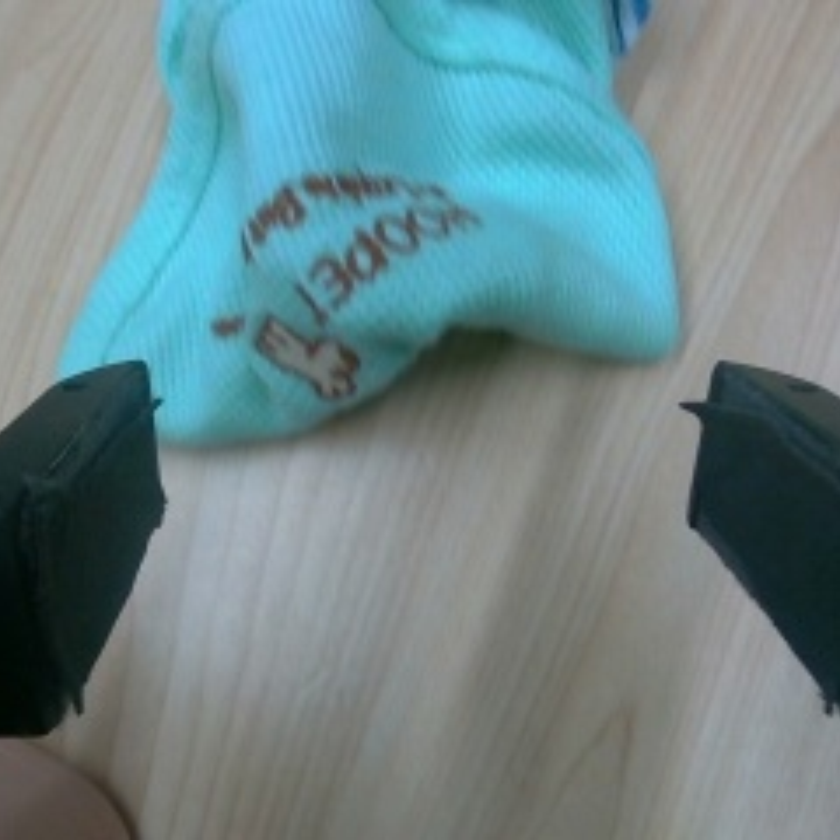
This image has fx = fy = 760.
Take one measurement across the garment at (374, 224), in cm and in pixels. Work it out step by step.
Physical size ≈ 13.4 cm
Opposite edges: (131, 224), (666, 224)
Apparent size = 666 − 131 = 535 px
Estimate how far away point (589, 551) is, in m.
0.17
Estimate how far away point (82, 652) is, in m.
0.08
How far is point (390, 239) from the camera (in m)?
0.14
